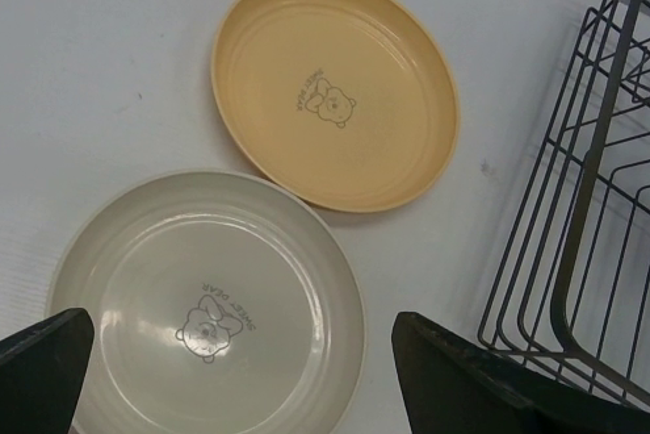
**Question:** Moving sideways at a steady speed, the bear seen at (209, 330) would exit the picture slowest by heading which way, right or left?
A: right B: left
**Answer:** A

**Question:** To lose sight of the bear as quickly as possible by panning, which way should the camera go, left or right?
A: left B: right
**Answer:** B

